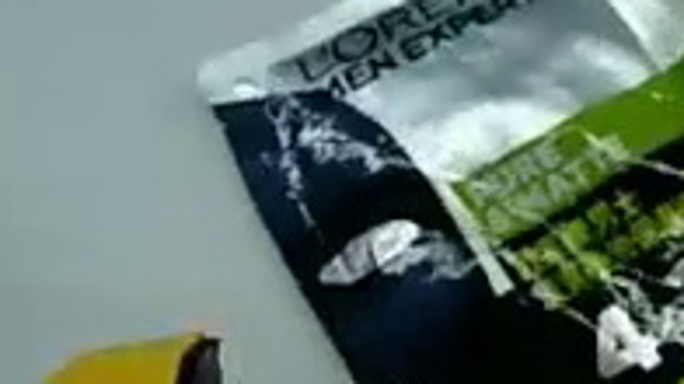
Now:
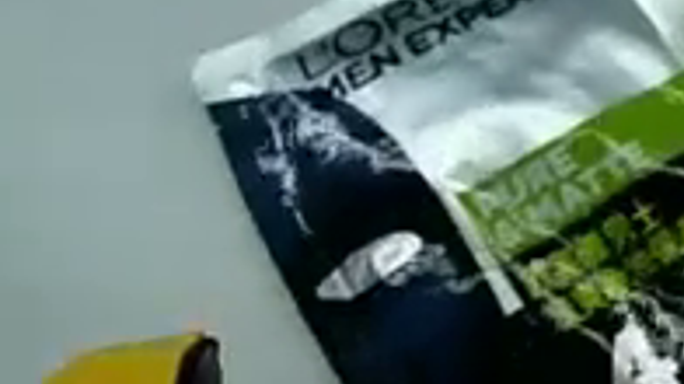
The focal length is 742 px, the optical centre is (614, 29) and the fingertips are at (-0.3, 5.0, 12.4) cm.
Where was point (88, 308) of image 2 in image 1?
[91, 304]
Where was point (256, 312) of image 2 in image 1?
[260, 296]
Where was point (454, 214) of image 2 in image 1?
[448, 203]
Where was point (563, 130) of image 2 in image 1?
[549, 127]
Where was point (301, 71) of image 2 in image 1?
[302, 74]
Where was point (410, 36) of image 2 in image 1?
[404, 42]
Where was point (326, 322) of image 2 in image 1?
[328, 303]
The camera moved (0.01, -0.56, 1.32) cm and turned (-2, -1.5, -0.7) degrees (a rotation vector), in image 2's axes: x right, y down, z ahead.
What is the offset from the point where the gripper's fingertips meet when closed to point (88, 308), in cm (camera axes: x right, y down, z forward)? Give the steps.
In image 1: (91, 304)
Lens distortion: too large to triangulate
Depth by eye ≈ 13.0 cm
Right of the camera ≈ -12.1 cm
Down from the camera ≈ 6.5 cm
Offset = (right, down, depth) − fingertips = (-12.1, 6.5, 13.0) − (-0.3, 5.0, 12.4) = (-11.8, 1.5, 0.6) cm
Would the fingertips close on that exact spot? no
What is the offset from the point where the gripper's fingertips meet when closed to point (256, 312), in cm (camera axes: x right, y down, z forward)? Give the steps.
In image 1: (260, 296)
Lens distortion: too large to triangulate
Depth by eye ≈ 13.7 cm
Right of the camera ≈ -7.7 cm
Down from the camera ≈ 6.1 cm
Offset = (right, down, depth) − fingertips = (-7.7, 6.1, 13.7) − (-0.3, 5.0, 12.4) = (-7.4, 1.1, 1.3) cm
Would the fingertips close on that exact spot? no
